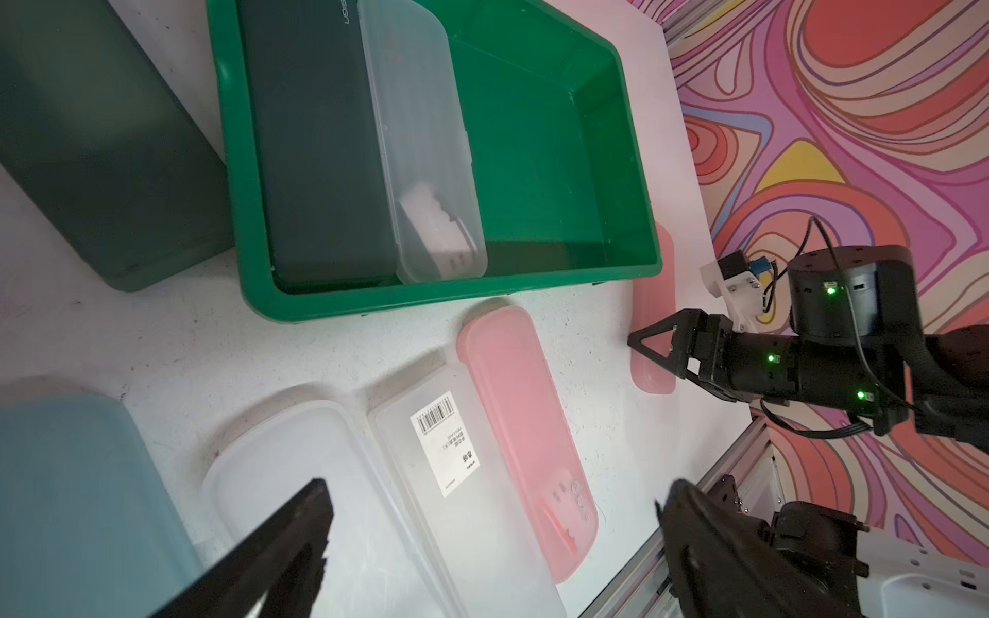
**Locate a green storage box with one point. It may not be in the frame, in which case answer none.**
(373, 302)

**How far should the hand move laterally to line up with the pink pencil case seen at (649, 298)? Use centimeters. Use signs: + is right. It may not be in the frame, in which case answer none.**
+20.6

